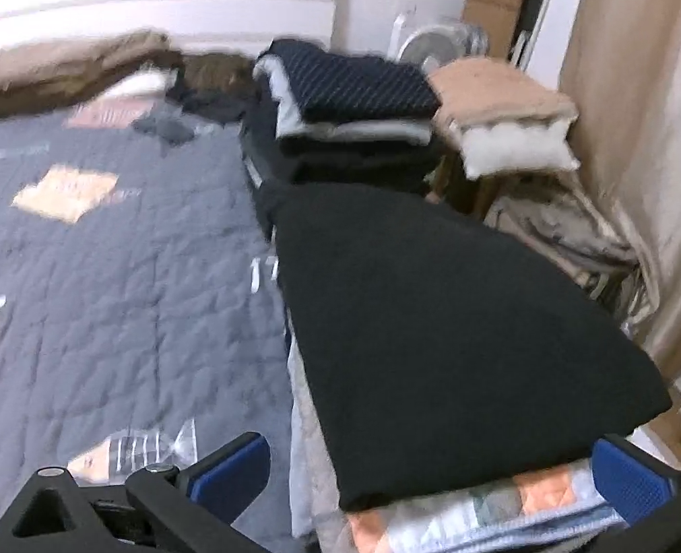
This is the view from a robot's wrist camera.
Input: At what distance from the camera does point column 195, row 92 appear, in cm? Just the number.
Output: 134.2
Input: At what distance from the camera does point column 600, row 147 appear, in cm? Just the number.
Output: 127.1
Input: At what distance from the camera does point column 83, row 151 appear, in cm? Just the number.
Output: 105.0
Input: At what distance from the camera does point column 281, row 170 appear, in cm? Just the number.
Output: 78.8
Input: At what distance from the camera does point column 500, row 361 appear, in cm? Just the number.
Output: 32.4
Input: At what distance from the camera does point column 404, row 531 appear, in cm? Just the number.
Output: 27.5
